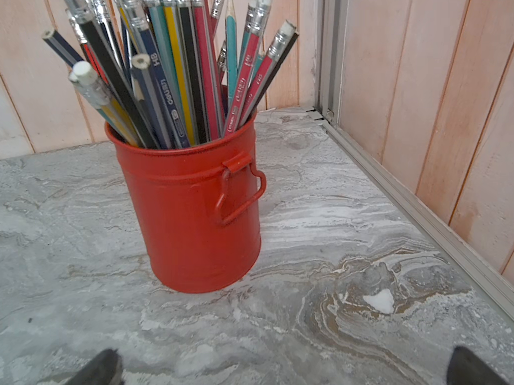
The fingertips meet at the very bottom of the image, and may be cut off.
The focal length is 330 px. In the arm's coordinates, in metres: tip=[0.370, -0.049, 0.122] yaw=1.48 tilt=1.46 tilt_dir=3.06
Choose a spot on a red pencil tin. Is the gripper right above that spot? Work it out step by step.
Red pencil tin: at (197, 214)
Where the gripper would land: below the image
Gap right in the image ≈ -0.052 m
Gap up in the image ≈ 0.110 m
Image right, in the arm's axes = (cos(yaw), sin(yaw)) = (cos(1.48), sin(1.48)) = (0.091, 0.996)
Image up, in the arm's axes = (-sin(yaw), cos(yaw)) = (-0.996, 0.091)
Move = gap right × image right + gap up × image up = -0.052 × (0.091, 0.996) + 0.110 × (-0.996, 0.091) = (-0.114, -0.042) m
Goal = tip + move = (0.370, -0.049) + (-0.114, -0.042) = (0.256, -0.091) m
Length of the move = √((-0.114)² + (-0.042)²) = 0.121 m
Lined up (within 0.02 m)? 0.121 ≥ 0.02, so no
